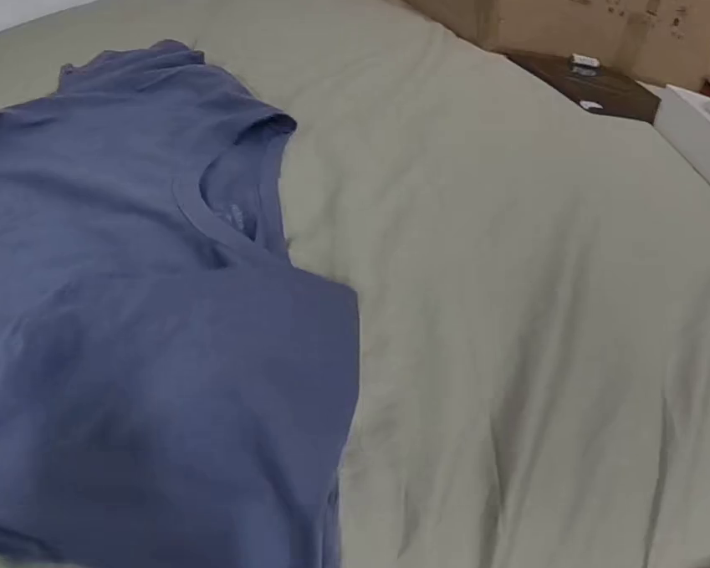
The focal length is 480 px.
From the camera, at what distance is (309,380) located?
22.5cm

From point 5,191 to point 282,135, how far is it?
0.796ft

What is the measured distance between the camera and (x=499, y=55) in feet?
2.003

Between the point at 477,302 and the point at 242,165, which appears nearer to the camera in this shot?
the point at 477,302

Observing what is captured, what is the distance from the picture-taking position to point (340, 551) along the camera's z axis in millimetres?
179

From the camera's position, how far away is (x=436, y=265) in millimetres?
301

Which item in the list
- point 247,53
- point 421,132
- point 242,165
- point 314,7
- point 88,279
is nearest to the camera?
point 88,279

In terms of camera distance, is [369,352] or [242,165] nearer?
[369,352]

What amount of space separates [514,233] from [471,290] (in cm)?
7.4

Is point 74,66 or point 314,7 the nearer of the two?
point 74,66

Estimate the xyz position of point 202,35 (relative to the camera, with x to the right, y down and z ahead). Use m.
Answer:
(-0.174, -0.347, 0.585)

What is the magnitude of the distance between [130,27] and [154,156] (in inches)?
17.81

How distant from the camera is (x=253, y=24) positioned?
2.023 ft

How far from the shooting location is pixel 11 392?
0.198 m

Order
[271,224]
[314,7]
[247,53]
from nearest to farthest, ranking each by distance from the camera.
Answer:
[271,224] < [247,53] < [314,7]

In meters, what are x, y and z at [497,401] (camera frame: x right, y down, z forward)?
(0.076, 0.056, 0.240)

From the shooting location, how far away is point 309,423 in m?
0.209

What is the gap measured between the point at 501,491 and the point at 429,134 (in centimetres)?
30.3

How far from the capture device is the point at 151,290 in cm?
25.0

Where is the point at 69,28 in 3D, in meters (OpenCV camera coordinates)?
(-0.450, -0.497, 0.688)

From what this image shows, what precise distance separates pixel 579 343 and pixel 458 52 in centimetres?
45.4

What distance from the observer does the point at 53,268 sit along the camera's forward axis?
0.269 metres

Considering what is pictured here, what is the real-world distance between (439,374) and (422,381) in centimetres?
1.1
